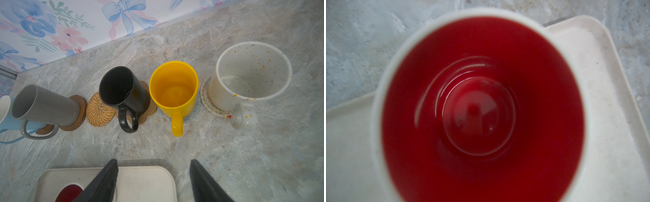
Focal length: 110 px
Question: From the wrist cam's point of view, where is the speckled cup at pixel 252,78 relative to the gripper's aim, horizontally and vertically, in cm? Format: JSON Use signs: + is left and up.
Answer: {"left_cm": -19.5, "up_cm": 2.5}

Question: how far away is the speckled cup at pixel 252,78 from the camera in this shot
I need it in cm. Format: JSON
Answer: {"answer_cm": 22.0}

